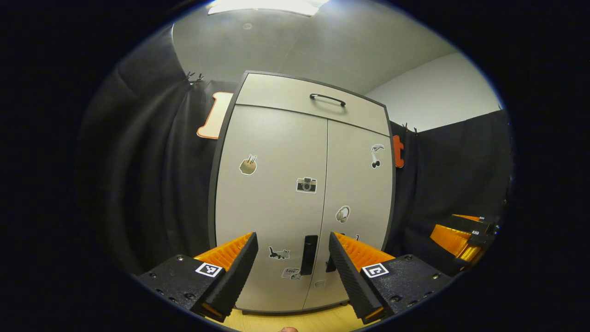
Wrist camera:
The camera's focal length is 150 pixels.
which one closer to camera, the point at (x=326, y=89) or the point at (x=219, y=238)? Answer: the point at (x=219, y=238)
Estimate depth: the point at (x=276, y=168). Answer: 0.328 meters
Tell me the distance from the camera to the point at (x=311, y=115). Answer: 0.372 meters
